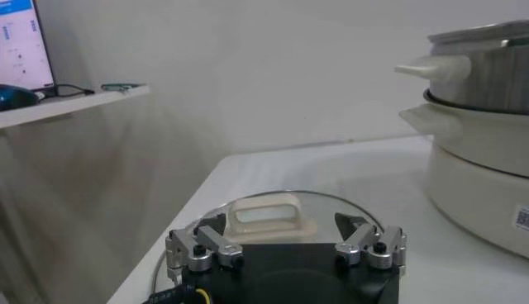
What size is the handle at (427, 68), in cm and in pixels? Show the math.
Actual size ~ 8.0 cm
Edges: (394, 68), (471, 68)
Apparent size = 471 - 394 = 77 px
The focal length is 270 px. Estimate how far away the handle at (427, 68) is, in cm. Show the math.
Distance = focal length * actual size / apparent size = 270 * 8.0 / 77 = 28.1 cm
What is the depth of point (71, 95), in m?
0.672
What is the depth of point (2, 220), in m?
0.927
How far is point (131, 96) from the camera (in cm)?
52.3
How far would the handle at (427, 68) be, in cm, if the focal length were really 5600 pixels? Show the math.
Distance = focal length * actual size / apparent size = 5600 * 8.0 / 77 = 581.8 cm
